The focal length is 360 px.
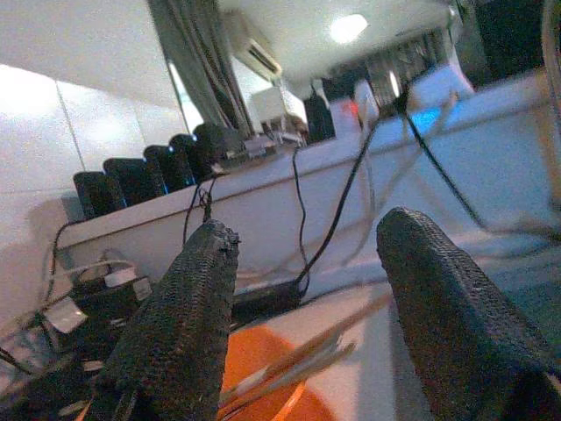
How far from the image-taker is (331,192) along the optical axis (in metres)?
0.54

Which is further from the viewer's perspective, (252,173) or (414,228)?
(252,173)

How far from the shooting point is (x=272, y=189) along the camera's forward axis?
1.851 ft

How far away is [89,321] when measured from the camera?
0.56m

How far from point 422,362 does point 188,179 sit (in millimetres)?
637

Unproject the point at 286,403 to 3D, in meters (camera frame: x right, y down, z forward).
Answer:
(0.001, 0.120, 0.224)

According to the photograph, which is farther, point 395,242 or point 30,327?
point 30,327

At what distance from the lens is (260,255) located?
590mm

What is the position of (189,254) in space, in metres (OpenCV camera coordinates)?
(-0.022, 0.010, 0.084)

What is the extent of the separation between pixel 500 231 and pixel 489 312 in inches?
19.63

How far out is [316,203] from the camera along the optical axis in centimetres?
54.5

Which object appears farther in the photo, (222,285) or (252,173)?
(252,173)

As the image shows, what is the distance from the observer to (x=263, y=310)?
54.6 cm

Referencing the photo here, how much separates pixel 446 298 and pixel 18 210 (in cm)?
81.4

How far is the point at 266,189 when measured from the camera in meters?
0.57

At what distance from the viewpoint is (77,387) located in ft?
1.36

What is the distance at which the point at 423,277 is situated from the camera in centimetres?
7.7

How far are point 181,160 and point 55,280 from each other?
0.33 meters

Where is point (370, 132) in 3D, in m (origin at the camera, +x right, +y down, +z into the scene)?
(0.119, -0.109, 0.496)

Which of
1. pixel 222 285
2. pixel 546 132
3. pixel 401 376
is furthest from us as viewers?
pixel 546 132

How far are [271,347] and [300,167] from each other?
297 mm

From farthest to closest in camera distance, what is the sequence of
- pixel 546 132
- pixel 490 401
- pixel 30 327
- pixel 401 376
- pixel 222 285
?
pixel 30 327 > pixel 546 132 > pixel 401 376 > pixel 222 285 > pixel 490 401

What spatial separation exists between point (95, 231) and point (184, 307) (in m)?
0.70
